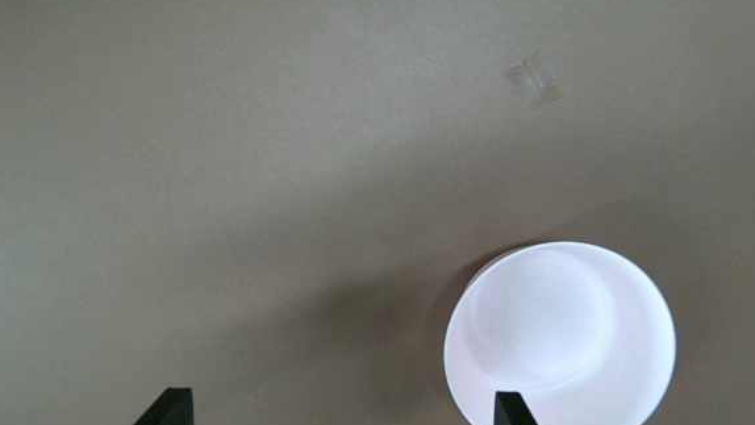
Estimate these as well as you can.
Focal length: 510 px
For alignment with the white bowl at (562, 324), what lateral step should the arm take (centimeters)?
That's 12.1 cm to the right.
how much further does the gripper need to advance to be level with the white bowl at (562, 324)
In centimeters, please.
About 14.0 cm, forward only.
